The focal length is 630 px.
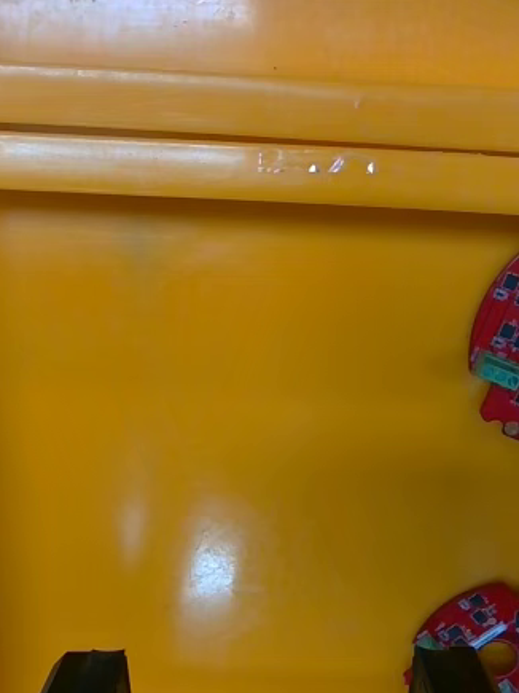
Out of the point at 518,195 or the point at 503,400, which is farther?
the point at 503,400

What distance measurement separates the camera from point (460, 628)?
28.5 centimetres

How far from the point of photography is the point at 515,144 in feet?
0.545

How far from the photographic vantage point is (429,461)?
26.4 centimetres

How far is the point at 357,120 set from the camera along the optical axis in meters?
0.167

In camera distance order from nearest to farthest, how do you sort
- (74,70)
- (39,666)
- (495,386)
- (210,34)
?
1. (74,70)
2. (210,34)
3. (495,386)
4. (39,666)

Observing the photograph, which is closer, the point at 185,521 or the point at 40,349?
the point at 40,349

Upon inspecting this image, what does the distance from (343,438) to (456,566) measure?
0.084 meters

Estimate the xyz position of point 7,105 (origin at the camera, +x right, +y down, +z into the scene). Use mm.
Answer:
(-67, -63, 168)

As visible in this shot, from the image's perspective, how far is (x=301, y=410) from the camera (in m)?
0.260

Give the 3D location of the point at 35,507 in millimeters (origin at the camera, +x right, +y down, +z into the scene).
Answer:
(-100, 72, 279)

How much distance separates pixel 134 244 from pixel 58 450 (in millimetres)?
96

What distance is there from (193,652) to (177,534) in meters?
0.067

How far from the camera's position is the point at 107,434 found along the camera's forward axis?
0.874 ft

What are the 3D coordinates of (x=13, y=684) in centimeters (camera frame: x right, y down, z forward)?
(-12.5, 17.1, 31.1)

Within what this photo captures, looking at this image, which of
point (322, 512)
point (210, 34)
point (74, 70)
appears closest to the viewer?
point (74, 70)

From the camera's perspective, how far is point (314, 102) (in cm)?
16.6

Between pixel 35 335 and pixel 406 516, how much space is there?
0.176 metres

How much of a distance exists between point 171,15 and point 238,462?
17.2 centimetres

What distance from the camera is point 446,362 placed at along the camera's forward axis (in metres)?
0.251

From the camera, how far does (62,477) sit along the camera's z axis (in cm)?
27.3

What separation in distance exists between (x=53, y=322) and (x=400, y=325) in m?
0.138

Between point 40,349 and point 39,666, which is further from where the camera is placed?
point 39,666
